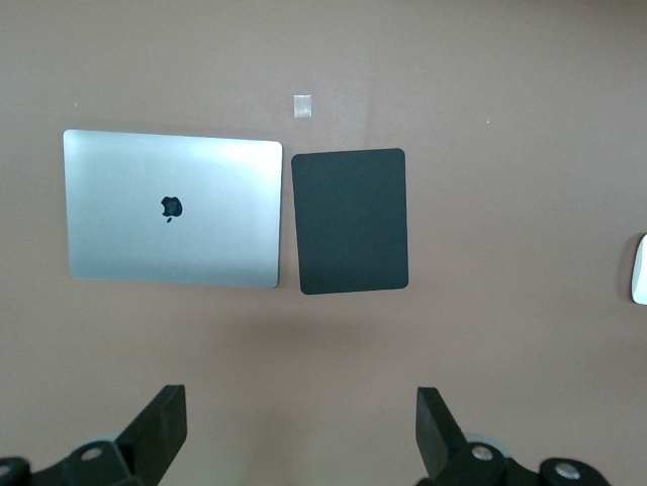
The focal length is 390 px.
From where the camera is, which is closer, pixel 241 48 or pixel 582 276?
pixel 241 48

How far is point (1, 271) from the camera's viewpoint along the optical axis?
0.58 meters

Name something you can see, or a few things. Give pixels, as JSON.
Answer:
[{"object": "mouse", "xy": [639, 268]}]

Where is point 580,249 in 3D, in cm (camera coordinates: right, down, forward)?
(38.8, 0.3, 59.3)

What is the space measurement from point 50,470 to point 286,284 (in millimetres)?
482

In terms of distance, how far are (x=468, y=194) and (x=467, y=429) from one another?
0.38 metres

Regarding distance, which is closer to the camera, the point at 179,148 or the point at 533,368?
the point at 179,148

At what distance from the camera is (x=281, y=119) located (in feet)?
1.81

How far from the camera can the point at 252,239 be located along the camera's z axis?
0.57 m

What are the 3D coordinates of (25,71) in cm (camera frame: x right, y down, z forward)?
(-41.3, -24.1, 53.4)

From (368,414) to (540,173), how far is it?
1.491 ft

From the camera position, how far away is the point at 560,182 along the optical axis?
57.6 cm

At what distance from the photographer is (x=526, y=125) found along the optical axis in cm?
56.1

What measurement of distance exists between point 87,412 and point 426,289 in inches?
22.34

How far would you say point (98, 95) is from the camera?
54.1cm

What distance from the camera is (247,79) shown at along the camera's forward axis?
54.2cm

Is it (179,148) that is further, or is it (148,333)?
(148,333)

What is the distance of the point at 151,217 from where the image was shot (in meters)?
0.56
